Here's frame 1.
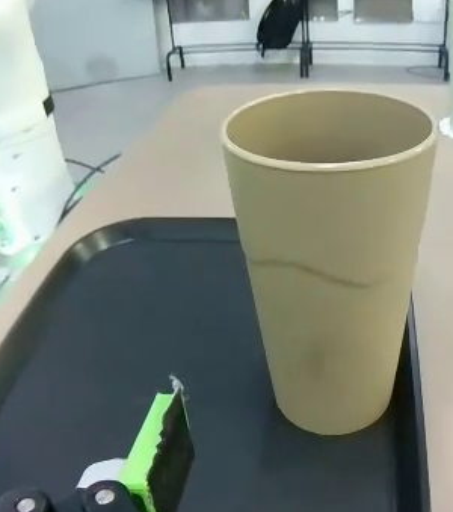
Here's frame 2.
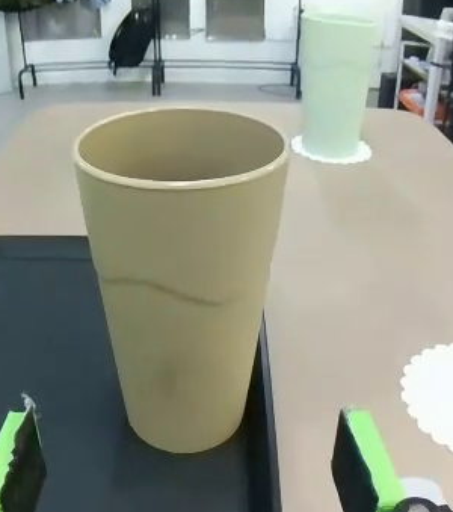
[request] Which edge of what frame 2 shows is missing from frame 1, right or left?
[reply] right
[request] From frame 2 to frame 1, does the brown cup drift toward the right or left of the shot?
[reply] right
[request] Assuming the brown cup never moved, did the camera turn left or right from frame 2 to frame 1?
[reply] left
